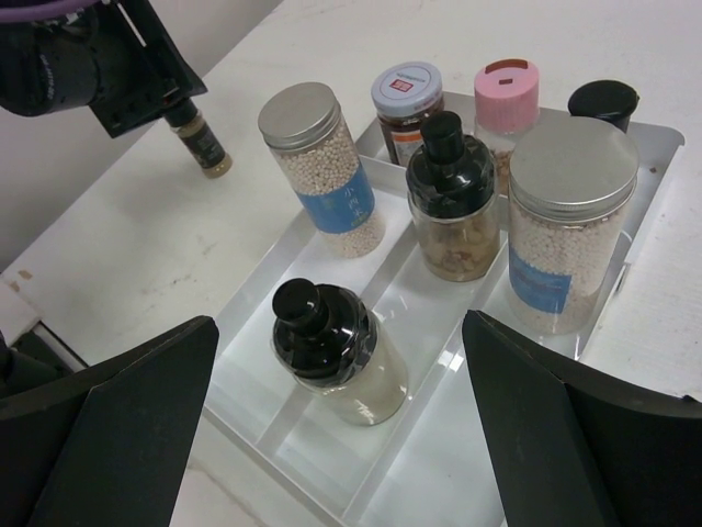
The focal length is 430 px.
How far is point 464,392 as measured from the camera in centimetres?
30.9

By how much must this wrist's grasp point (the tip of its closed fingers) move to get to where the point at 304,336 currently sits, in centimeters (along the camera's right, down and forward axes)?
(-2.0, 1.7, 7.5)

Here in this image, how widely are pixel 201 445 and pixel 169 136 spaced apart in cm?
46.4

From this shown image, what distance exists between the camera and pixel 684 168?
0.358m

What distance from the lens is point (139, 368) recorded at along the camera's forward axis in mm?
98

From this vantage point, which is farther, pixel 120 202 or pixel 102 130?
pixel 102 130

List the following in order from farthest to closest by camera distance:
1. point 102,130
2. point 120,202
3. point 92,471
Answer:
point 102,130, point 120,202, point 92,471

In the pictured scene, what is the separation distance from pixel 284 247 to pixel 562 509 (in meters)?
0.349

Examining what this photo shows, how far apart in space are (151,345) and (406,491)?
232 mm

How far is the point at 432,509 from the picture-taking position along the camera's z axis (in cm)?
27.4

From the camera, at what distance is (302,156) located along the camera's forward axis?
0.979 ft

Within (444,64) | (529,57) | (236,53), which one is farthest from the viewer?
(236,53)

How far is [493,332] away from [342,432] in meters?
0.230

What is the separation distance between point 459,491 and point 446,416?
0.157ft

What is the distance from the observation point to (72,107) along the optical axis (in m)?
0.319

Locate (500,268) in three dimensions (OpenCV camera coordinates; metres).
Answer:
(0.118, 0.001, 0.345)

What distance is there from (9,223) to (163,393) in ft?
2.223

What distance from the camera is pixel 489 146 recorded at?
34.9cm

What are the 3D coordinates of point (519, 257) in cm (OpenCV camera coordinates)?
(9.9, -0.6, 25.7)

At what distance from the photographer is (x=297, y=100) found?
30.3 centimetres

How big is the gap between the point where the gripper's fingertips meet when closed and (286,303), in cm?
7.4

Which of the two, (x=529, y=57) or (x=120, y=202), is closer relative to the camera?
(x=529, y=57)

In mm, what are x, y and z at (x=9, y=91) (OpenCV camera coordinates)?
(-227, -116, 282)

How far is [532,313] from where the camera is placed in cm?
29.6

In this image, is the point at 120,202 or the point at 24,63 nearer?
the point at 24,63

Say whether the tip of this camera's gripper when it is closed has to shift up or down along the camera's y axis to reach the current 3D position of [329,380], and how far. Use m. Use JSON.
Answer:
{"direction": "down", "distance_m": 0.043}

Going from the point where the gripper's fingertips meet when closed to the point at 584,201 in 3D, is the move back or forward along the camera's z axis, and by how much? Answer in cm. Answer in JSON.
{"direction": "forward", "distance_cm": 4.4}
